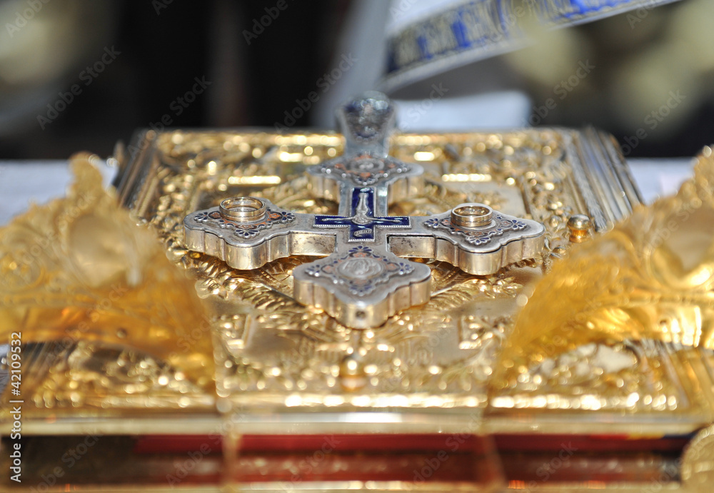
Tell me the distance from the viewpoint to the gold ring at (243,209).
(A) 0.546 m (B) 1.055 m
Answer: (A)
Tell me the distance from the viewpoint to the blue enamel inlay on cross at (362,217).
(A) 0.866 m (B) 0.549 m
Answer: (B)
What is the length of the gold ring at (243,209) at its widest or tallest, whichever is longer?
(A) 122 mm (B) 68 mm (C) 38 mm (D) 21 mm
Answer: (D)
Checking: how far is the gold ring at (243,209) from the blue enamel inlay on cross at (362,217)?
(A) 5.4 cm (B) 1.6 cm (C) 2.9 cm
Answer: (A)
